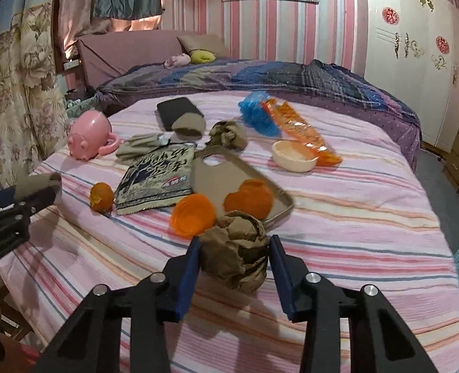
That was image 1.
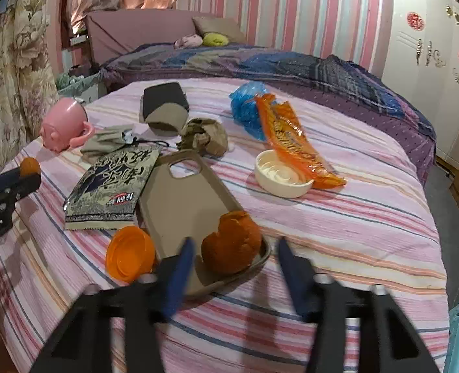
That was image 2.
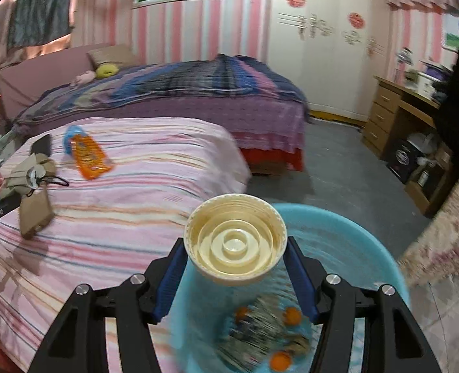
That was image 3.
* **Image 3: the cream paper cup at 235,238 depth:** 112 mm
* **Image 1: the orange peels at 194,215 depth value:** 171 mm
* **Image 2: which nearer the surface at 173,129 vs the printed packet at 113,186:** the printed packet at 113,186
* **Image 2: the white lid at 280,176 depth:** 189 mm
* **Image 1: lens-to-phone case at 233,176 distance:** 233 mm
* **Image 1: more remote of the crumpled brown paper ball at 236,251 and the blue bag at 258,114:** the blue bag
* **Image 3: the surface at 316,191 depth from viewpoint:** 1082 mm
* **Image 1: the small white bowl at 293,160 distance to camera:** 228 mm
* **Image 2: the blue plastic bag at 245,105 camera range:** 249 mm
